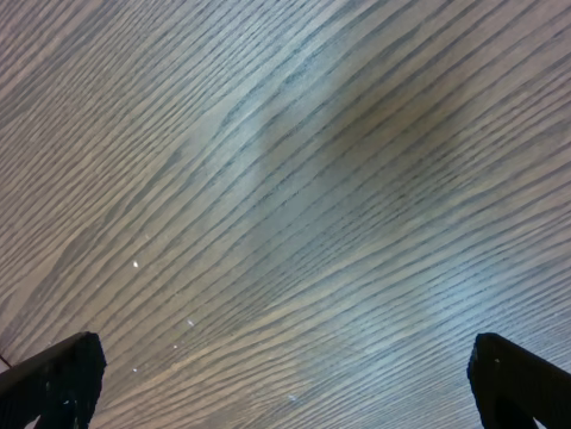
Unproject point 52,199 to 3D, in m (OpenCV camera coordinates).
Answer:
(-0.160, -0.010, 0.261)

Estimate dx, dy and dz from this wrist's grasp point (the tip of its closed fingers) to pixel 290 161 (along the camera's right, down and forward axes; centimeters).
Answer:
(0.5, -6.6, 13.7)

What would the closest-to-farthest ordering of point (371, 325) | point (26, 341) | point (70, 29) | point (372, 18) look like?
1. point (372, 18)
2. point (70, 29)
3. point (371, 325)
4. point (26, 341)

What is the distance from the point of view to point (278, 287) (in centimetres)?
26.3

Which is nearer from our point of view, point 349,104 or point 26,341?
point 349,104

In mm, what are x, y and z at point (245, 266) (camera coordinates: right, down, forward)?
(-27, 35, 260)

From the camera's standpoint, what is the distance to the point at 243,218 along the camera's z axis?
0.816 ft

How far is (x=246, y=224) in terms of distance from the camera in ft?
0.819

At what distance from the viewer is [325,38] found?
0.679 ft

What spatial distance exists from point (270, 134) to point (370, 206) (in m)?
0.074

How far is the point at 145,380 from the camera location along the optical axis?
0.307 meters

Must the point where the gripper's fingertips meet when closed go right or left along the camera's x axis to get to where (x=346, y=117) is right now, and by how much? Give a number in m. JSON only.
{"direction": "right", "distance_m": 0.036}

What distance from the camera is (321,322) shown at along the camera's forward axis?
0.879ft

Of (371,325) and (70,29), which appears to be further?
(371,325)

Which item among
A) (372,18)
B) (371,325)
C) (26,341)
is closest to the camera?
(372,18)

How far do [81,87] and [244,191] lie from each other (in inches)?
4.63

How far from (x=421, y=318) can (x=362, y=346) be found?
4.5cm

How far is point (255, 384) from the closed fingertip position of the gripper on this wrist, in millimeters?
221

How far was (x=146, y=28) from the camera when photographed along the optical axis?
21.6 centimetres

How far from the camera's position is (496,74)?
0.666ft

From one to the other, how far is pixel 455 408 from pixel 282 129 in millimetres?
233

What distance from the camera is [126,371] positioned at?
0.306 m

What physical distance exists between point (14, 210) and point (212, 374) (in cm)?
18.7

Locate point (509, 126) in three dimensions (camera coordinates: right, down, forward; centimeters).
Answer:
(12.3, -4.8, 21.1)

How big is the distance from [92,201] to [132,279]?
6.1 centimetres

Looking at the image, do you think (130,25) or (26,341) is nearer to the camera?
(130,25)

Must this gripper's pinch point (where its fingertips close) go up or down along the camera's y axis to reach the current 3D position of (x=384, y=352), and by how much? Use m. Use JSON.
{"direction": "down", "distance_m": 0.061}
